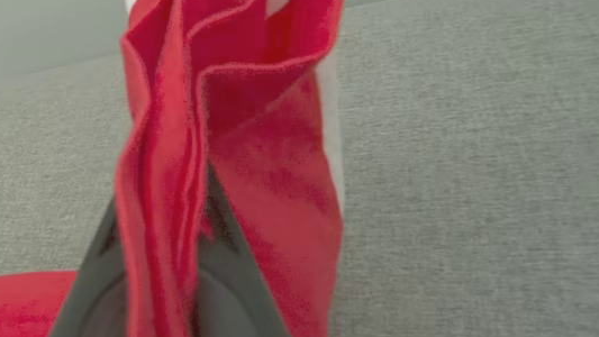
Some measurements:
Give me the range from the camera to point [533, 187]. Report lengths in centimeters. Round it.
22 cm or so.
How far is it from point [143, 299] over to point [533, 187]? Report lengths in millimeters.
About 183 mm.
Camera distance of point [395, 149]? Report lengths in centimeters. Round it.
Around 25 cm.
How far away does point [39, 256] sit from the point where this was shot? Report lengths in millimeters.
It's 256 mm away.
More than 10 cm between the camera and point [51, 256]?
Yes
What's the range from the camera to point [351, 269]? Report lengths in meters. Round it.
It's roughly 0.22 m from the lens.
